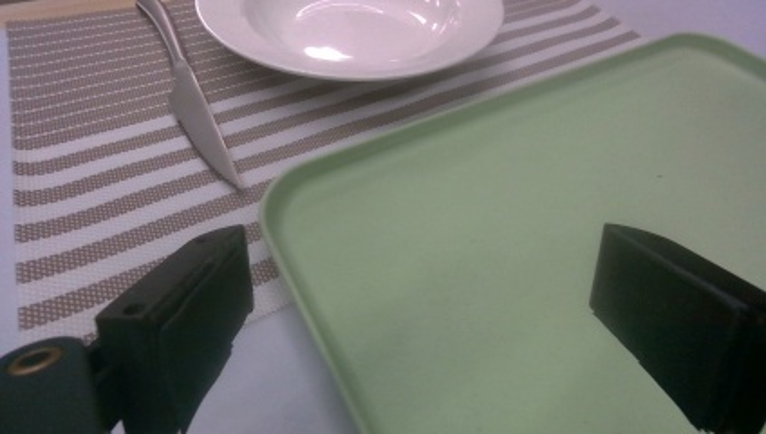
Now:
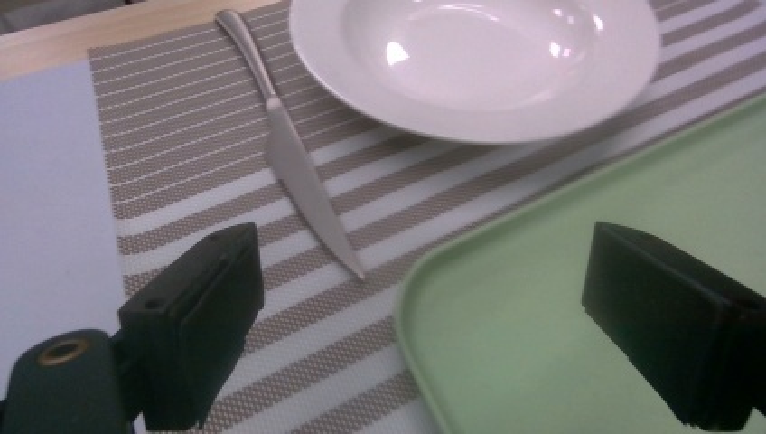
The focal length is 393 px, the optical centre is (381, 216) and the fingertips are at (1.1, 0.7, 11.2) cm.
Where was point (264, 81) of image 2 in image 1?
[174, 50]
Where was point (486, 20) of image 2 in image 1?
[374, 13]
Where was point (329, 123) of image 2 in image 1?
[232, 83]
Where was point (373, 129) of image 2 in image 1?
[270, 87]
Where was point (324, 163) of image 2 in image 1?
[222, 111]
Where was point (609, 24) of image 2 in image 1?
[465, 3]
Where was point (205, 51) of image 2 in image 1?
[123, 28]
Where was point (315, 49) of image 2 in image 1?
[216, 16]
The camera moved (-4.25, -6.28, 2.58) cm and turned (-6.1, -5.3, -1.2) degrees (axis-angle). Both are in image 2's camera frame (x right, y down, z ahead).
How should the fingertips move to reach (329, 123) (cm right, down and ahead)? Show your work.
Match in image 1: (232, 83)
Lens distortion: small
Corrected for the turn = (232, 83) rotated by (6.1, 5.3, 1.2) degrees = (270, 37)
Disparity in y = 37 - 123 = -86 px
Pixels from centre = 37 - 216 = -179 px
Depth = (focal length * move down - pixels from centre * move ahead) / disparity = (393 * (-6.28) - (-179) * 2.58) / (-86) = (-2468.04 - (-461.82)) / (-86) = -2006.22 / (-86) = 23.3 cm
Right of the camera = (x - centre x) * depth / focal length = (329 - 381) * 23.3 / 393 = -3.1 cm
Down from the camera = (y - centre y) * depth / focal length = (123 - 216) * 23.3 / 393 = -5.5 cm
Offset = (right, down, depth) - fingertips = (-3.1, -5.5, 23.3) - (1.1, 0.7, 11.2) = (-4.2, -6.2, 12.1) cm
Between the fingers? no
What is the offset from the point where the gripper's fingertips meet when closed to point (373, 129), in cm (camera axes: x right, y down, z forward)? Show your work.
Match in image 1: (270, 87)
Lens distortion: small
Corrected for the turn = (270, 87) rotated by (6.1, 5.3, 1.2) degrees = (308, 40)
Disparity in y = 40 - 129 = -89 px
Pixels from centre = 40 - 216 = -176 px
Depth = (focal length * move down - pixels from centre * move ahead) / disparity = (393 * (-6.28) - (-176) * 2.58) / (-89) = (-2468.04 - (-454.08)) / (-89) = -2013.96 / (-89) = 22.6 cm
Right of the camera = (x - centre x) * depth / focal length = (373 - 381) * 22.6 / 393 = -0.5 cm
Down from the camera = (y - centre y) * depth / focal length = (129 - 216) * 22.6 / 393 = -5.0 cm
Offset = (right, down, depth) - fingertips = (-0.5, -5.0, 22.6) - (1.1, 0.7, 11.2) = (-1.6, -5.7, 11.4) cm
Between the fingers? no
